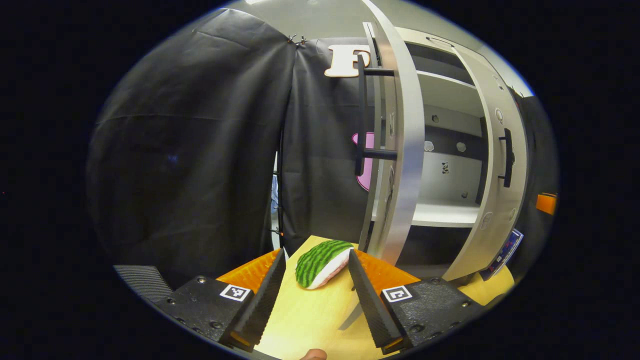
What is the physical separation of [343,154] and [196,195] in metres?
0.579

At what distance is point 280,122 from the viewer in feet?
1.959

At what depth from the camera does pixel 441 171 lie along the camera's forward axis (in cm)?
50.5

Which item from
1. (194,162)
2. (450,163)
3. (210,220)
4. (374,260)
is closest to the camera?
(374,260)

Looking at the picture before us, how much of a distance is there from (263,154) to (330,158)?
0.282 m

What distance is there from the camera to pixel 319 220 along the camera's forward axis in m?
0.777

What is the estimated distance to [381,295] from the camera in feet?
0.206

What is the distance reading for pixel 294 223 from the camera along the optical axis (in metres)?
0.729

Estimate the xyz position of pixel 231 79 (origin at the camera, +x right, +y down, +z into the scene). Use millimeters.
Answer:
(-290, -384, 359)

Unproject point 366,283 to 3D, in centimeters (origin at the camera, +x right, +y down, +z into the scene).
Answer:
(3.1, 7.6, 8.2)

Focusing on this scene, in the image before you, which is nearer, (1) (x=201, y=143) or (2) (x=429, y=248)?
(1) (x=201, y=143)

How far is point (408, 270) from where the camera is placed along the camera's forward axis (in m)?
0.340

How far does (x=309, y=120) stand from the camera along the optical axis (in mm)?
658

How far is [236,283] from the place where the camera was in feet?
0.241

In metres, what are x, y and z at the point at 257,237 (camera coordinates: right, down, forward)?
(-0.264, 0.269, 0.612)

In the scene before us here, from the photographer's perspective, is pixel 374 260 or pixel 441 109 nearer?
pixel 374 260

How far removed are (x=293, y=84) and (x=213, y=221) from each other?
2.335ft

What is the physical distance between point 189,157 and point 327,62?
0.748 m

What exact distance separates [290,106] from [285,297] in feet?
2.620

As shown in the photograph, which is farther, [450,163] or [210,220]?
[450,163]

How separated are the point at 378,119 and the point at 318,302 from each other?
53.5 cm

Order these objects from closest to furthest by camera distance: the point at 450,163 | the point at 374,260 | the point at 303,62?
1. the point at 374,260
2. the point at 450,163
3. the point at 303,62

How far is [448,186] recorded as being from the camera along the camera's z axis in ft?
1.649
